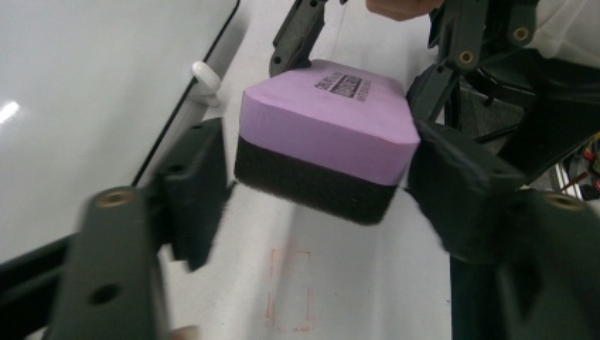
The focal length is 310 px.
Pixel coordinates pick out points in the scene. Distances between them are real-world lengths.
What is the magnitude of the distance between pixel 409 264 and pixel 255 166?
0.15 m

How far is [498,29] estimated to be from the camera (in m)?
0.13

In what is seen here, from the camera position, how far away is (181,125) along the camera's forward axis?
0.717ft

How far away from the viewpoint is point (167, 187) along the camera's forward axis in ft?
0.24

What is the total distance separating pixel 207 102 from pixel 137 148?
0.248 feet

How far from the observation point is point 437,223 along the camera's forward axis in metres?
0.08

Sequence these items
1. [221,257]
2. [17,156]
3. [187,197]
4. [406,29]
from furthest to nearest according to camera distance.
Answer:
[406,29]
[221,257]
[17,156]
[187,197]

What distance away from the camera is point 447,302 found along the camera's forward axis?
18.9 cm

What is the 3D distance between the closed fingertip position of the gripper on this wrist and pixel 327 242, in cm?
10.3

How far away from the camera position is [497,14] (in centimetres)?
12.8

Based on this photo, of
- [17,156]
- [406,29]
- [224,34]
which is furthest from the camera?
[406,29]

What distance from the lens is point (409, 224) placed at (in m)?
0.21

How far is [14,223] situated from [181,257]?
92 mm

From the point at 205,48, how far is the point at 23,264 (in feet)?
0.62

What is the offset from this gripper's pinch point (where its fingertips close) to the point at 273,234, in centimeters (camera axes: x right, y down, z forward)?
(-2.1, 4.5, 8.5)

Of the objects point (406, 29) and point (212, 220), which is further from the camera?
point (406, 29)

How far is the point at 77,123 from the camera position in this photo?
14.3cm

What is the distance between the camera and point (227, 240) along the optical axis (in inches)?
7.31

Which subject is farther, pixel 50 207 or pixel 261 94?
pixel 50 207

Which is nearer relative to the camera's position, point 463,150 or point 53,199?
point 463,150

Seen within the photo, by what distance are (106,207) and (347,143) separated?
0.06 metres

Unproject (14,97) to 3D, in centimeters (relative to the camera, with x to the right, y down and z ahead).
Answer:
(-11.7, -3.0, 12.5)

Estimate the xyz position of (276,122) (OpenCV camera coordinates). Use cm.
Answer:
(-0.6, -1.3, 8.2)

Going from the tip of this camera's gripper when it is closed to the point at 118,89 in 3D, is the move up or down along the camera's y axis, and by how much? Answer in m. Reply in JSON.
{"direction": "up", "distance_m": 0.038}

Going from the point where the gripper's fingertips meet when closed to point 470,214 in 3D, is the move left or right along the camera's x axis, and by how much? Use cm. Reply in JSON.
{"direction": "right", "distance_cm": 3.5}

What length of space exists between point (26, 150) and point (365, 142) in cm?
13.9

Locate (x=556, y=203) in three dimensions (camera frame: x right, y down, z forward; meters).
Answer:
(0.056, 0.007, 0.066)
